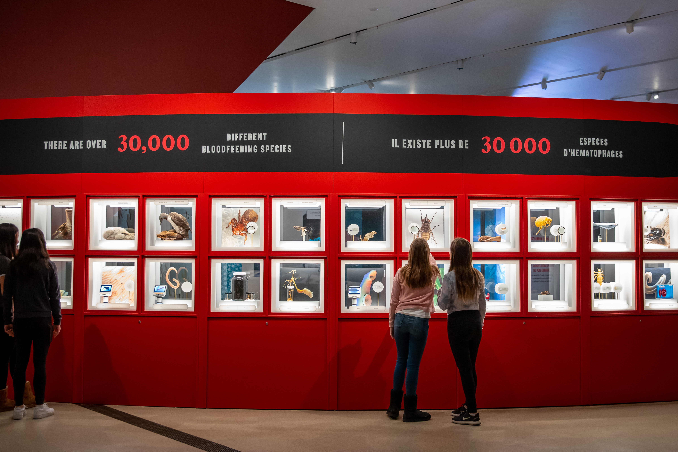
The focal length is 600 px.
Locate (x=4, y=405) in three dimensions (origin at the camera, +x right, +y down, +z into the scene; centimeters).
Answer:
(-288, 155, 524)

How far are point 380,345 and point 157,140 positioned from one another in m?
2.80

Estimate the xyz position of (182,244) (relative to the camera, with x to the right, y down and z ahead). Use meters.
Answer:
(-1.45, 0.18, 5.59)

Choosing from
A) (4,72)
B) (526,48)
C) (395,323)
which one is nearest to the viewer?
(395,323)

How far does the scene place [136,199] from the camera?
565 cm

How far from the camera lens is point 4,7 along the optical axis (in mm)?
6772

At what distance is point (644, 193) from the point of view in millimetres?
5787

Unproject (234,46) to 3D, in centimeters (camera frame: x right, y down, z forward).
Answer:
(-131, -226, 757)

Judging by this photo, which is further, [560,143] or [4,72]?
[4,72]

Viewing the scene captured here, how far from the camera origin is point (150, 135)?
562 centimetres

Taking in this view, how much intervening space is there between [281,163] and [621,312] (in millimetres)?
3495

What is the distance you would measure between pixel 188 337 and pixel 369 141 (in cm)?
243

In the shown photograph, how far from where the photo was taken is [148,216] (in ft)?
18.4

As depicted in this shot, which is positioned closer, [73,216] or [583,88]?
[73,216]

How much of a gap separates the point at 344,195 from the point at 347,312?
3.48 ft

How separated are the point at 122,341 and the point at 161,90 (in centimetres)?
317

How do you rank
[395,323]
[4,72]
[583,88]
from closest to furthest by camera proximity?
[395,323] → [4,72] → [583,88]

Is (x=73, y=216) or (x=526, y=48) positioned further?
(x=526, y=48)

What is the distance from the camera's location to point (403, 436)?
456cm

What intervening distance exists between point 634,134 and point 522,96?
46.0 inches

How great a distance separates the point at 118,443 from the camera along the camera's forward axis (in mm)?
4349

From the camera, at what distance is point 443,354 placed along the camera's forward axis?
17.8ft

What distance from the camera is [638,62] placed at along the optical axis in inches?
400
